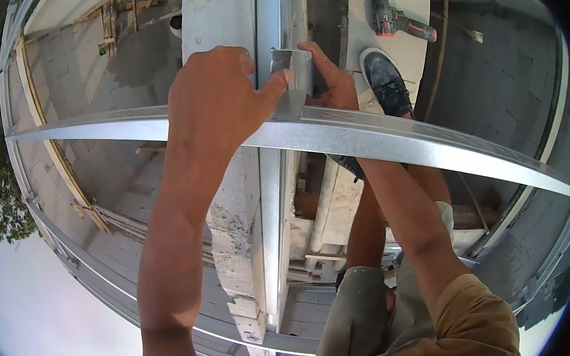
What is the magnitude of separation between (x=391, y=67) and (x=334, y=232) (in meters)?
0.844

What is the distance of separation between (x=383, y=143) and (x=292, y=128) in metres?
0.100

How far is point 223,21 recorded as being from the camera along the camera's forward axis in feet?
0.613

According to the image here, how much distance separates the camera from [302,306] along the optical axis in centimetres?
168.4

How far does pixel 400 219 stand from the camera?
0.279 metres

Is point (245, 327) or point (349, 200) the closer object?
point (245, 327)

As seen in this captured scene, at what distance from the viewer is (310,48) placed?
24.2cm

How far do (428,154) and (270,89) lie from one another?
19.1 cm

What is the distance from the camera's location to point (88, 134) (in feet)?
0.818

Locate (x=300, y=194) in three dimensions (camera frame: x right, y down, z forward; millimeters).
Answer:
(95, 107, 1329)

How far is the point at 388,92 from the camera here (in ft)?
1.625

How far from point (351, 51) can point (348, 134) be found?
0.439 meters

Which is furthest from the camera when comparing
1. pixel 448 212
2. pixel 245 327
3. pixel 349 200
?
pixel 349 200

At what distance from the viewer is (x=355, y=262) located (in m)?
0.489

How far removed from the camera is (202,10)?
7.02 inches

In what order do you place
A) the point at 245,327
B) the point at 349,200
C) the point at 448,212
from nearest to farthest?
the point at 448,212, the point at 245,327, the point at 349,200

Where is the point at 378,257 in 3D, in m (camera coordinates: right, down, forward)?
(0.240, 0.203, 0.476)

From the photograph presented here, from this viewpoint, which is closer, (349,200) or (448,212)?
(448,212)

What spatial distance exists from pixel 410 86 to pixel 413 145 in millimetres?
477

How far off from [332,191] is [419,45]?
2.128 ft

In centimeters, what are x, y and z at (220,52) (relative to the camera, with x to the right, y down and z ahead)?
(-4.8, -9.7, 13.7)

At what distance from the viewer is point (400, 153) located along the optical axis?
212 mm
